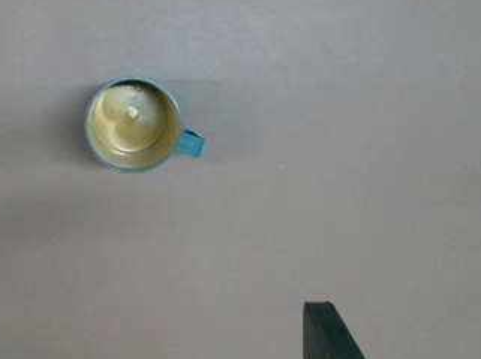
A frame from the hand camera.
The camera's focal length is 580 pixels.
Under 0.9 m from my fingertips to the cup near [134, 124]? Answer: yes
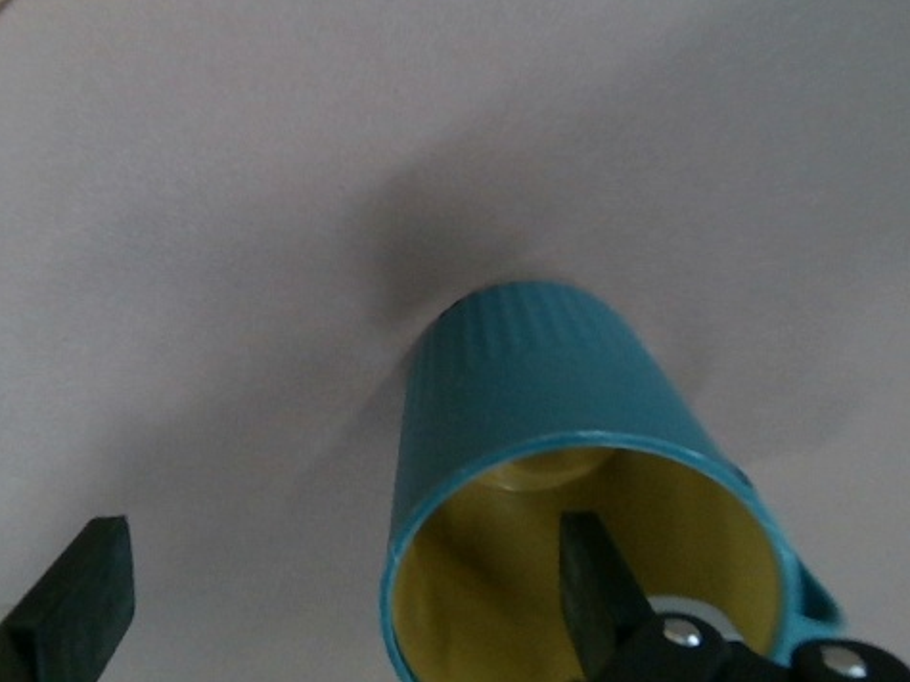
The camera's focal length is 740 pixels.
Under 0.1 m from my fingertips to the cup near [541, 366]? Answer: yes
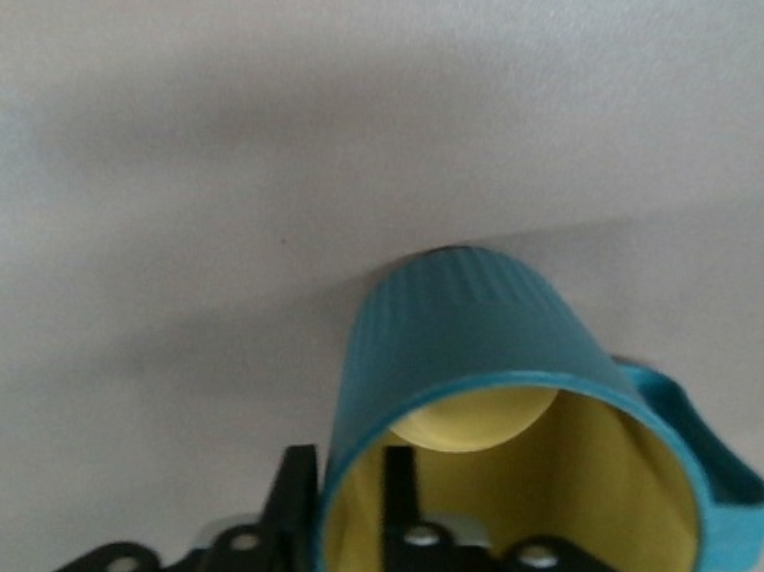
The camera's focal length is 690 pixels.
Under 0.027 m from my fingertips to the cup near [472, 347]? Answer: no
